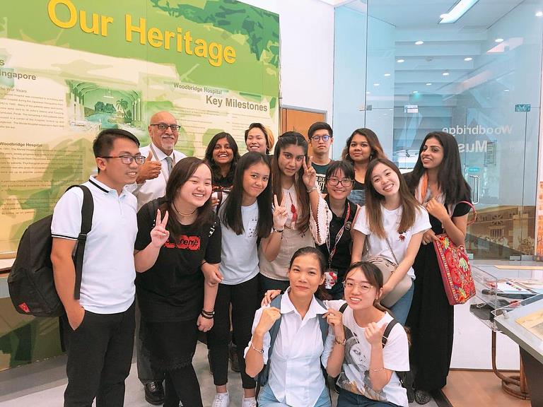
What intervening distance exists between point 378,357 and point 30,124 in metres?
2.93

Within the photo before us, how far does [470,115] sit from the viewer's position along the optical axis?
621 centimetres

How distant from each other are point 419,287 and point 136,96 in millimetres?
2872

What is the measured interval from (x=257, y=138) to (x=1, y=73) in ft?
6.24

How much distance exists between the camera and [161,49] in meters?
3.74

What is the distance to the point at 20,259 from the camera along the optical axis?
1724 mm

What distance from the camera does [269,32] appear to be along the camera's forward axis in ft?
15.6

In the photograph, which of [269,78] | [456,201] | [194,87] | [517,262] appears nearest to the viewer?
[456,201]

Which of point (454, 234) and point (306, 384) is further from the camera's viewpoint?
point (454, 234)

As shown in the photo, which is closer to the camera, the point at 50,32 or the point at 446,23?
the point at 50,32

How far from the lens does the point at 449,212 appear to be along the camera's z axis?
2531mm

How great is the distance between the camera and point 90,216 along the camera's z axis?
5.56 feet

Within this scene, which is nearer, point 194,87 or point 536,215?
point 194,87

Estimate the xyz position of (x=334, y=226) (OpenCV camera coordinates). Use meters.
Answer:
(0.41, 0.15, 2.52)

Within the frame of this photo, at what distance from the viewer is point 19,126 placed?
295 cm

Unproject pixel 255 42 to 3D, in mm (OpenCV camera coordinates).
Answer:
(-186, -1885, 4602)

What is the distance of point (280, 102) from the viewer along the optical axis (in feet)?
16.8

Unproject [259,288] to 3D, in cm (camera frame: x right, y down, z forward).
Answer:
(-7, 54, 251)

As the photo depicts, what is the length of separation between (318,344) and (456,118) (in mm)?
5484

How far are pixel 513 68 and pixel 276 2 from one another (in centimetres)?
380

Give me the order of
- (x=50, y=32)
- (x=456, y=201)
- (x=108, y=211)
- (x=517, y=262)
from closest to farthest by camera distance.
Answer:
(x=108, y=211) → (x=456, y=201) → (x=50, y=32) → (x=517, y=262)

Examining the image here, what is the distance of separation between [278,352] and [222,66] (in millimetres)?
3265

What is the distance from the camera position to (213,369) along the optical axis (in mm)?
2398
